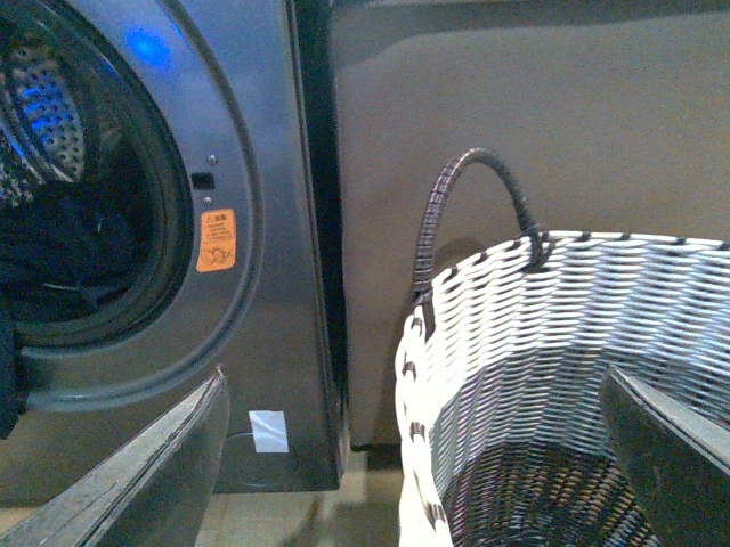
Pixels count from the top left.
What is the distance between the camera and the woven basket seen at x=548, y=331 in centimeters? approx. 41.5 cm
Point to a white tag, then give the depth in centimeters. x=270, y=431, 52.3 cm
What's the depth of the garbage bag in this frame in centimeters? no garbage bag in view
